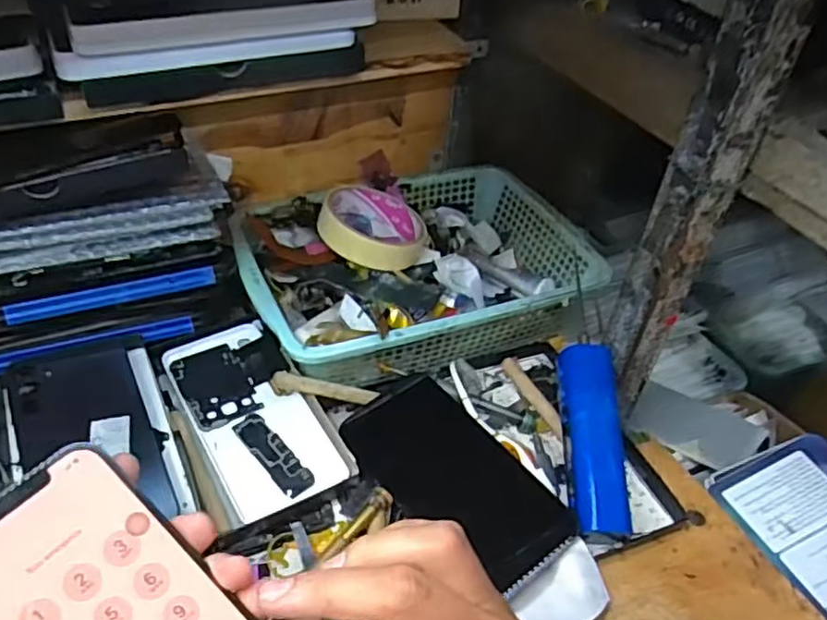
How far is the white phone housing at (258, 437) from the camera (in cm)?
47.8
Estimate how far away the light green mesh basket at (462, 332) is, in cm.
55.4
